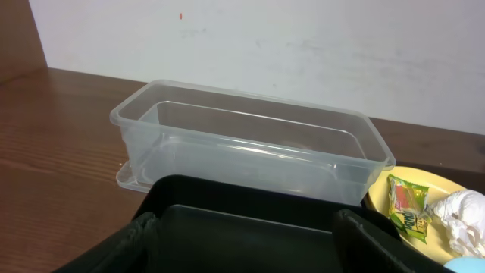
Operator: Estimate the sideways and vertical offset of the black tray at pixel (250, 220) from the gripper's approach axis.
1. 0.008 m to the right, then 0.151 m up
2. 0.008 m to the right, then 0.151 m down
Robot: 2
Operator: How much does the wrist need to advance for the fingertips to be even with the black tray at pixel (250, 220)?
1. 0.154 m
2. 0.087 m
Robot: 1
